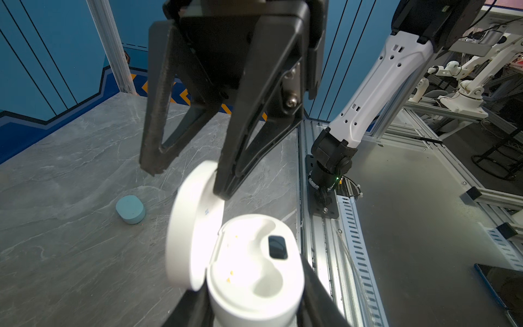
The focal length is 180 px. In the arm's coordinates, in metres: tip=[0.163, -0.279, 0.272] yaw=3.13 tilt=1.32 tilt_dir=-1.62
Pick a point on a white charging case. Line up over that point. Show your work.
White charging case: at (254, 272)
Spot straight below the gripper: (256, 263)
Gap right in the image ≈ -0.003 m
Gap up in the image ≈ -0.011 m
Image right, in the arm's axes = (cos(yaw), sin(yaw)) = (cos(3.13), sin(3.13)) = (-1.000, 0.012)
Image up, in the arm's axes = (-sin(yaw), cos(yaw)) = (-0.012, -1.000)
Move = gap right × image right + gap up × image up = -0.003 × (-1.000, 0.012) + (-0.011) × (-0.012, -1.000) = (0.003, 0.011) m
Goal = tip + move = (0.163, -0.279) + (0.003, 0.011) = (0.166, -0.268) m
Distance to move = √(0.003² + 0.011²) = 0.011 m
Lined up to begin with (within 0.02 m)? 0.011 < 0.02, so yes
